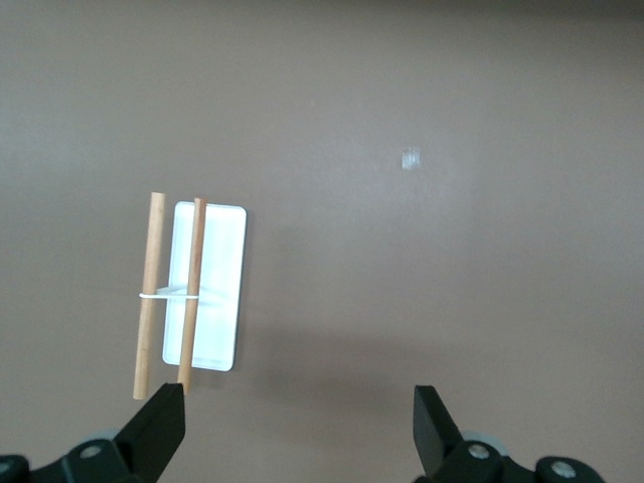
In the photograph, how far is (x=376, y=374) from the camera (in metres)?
0.553

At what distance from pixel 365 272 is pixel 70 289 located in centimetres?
44.6

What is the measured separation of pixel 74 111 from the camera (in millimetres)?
585

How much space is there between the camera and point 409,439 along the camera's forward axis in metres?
0.550

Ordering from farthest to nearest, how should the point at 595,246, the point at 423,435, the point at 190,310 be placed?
the point at 595,246 > the point at 190,310 > the point at 423,435

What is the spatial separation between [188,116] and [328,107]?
8.13 inches

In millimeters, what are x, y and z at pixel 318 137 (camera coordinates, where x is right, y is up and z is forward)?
(-10, 155, 557)

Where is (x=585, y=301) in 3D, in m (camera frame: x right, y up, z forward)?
(0.357, -0.076, 0.531)

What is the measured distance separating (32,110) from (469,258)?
0.687 meters

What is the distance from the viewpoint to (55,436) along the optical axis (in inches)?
23.27

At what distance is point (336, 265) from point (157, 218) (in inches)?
9.61

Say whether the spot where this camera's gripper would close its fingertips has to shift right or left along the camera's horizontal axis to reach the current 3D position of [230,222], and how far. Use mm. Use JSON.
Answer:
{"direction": "left", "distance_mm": 125}

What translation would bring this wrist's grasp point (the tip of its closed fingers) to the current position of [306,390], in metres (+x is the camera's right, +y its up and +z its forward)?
(-0.017, -0.147, 0.397)

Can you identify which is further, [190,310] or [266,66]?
[266,66]

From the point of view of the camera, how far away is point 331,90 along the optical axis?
0.555 metres

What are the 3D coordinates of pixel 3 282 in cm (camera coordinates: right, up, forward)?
(-49.6, -5.6, 59.6)

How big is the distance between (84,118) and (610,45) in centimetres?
75.8

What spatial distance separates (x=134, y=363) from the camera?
58.0 cm

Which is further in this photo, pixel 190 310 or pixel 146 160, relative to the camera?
pixel 146 160

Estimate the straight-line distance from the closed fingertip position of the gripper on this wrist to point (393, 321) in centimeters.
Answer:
40.4

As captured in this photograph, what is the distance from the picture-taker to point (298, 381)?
1.843 ft

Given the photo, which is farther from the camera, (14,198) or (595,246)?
(14,198)

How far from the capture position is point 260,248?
565mm

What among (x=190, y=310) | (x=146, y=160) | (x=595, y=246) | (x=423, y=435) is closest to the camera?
(x=423, y=435)

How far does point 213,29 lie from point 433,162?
0.374 metres

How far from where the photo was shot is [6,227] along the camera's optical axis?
23.40 inches

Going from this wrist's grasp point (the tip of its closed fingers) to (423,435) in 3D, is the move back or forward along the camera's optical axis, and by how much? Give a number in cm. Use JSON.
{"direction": "back", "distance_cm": 3.0}
